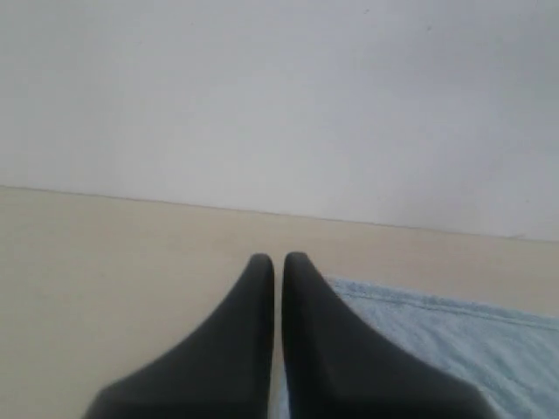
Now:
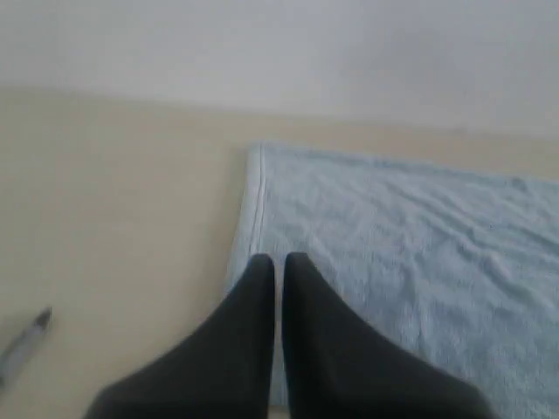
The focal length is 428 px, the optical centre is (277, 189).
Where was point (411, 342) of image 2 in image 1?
out of view
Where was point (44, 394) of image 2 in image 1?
out of view
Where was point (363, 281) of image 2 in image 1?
out of view
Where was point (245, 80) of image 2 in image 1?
[284, 193]
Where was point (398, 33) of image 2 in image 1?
[448, 153]
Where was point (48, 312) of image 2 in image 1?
out of view
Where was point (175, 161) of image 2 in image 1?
[211, 301]
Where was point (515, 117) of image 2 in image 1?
out of view
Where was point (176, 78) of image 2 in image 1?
[215, 190]
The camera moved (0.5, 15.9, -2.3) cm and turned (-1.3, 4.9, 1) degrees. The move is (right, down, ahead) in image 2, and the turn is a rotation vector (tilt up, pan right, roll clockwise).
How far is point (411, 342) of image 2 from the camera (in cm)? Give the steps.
Same point in image 1: out of view, so can't triangulate
Depth ≈ 33.0 cm
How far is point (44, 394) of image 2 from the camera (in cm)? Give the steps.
Same point in image 1: out of view, so can't triangulate
Depth ≈ 26.7 cm
